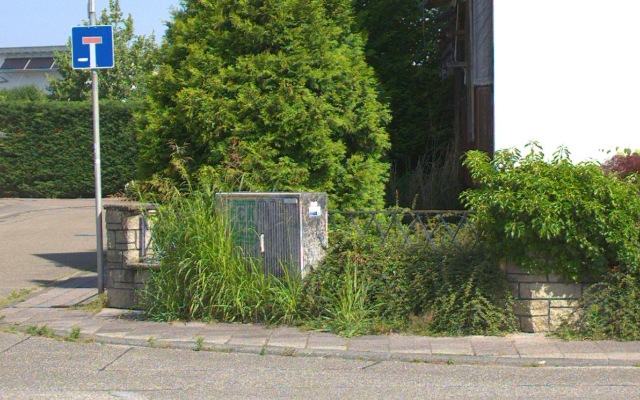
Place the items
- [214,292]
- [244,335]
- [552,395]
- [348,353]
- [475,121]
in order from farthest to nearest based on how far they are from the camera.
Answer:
[475,121], [214,292], [244,335], [348,353], [552,395]

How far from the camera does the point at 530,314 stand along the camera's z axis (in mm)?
14275

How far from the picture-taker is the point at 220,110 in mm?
21189

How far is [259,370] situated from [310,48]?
365 inches

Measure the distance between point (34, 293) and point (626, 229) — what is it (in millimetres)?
9463

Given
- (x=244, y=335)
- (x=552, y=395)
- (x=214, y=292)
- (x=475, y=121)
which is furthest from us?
(x=475, y=121)

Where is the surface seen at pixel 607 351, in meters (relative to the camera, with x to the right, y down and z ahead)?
(2.08, 1.09, 13.34)

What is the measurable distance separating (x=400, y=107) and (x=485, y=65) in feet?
3.74

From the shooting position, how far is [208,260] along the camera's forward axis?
16287mm

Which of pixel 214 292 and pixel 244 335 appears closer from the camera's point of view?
pixel 244 335

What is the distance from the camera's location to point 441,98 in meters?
27.0

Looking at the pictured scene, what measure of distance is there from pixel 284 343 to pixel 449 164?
427 inches

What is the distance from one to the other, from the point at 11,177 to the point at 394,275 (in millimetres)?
66124

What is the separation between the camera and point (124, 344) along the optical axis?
14682mm

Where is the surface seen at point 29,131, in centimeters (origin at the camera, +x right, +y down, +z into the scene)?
(-1258, -295, 7948)

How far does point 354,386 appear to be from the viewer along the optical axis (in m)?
11.7

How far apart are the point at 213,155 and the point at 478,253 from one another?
23.9ft

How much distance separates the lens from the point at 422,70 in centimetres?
2760

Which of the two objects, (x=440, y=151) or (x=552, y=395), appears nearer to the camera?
(x=552, y=395)

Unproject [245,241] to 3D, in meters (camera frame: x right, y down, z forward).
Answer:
(-0.65, 0.36, 16.13)

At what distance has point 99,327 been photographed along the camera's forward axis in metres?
15.6

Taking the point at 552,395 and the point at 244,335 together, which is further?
the point at 244,335

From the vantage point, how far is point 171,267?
1702 cm
